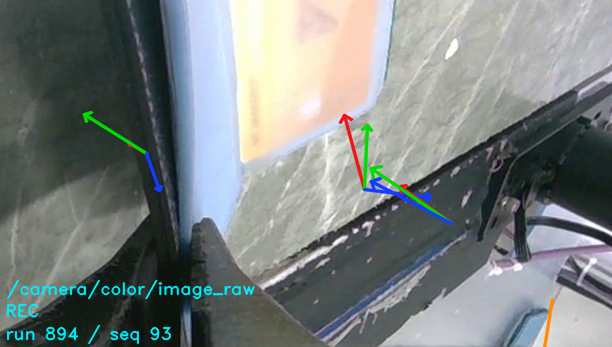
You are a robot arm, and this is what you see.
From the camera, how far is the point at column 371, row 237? approximately 12.5 inches
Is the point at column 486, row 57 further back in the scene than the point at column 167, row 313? yes
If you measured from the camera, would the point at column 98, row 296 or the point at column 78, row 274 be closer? the point at column 98, row 296
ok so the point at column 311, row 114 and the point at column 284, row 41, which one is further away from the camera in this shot the point at column 311, row 114
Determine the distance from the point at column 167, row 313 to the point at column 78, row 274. approximately 2.5 inches
